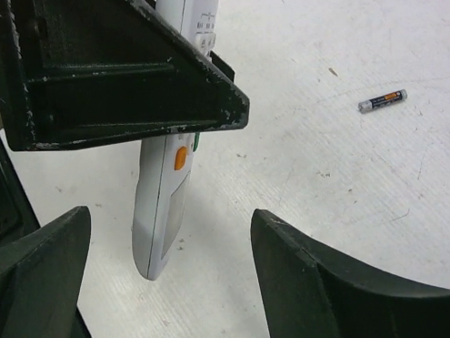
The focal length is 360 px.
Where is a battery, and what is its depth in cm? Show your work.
Position in the image: (365, 107)
Opposite edges: (358, 108), (407, 93)
Size in pixels = √((407 − 358)² + (108 − 93)²) = 51 px
Real size ≈ 4.5 cm
Distance from the camera = focal length × real size ÷ size in pixels = 360 × 4.5 ÷ 51 = 31.8 cm
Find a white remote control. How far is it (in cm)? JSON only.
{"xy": [187, 2], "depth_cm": 12.8}
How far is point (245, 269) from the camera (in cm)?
32.0
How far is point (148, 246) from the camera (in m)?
0.166
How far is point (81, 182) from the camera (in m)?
0.391
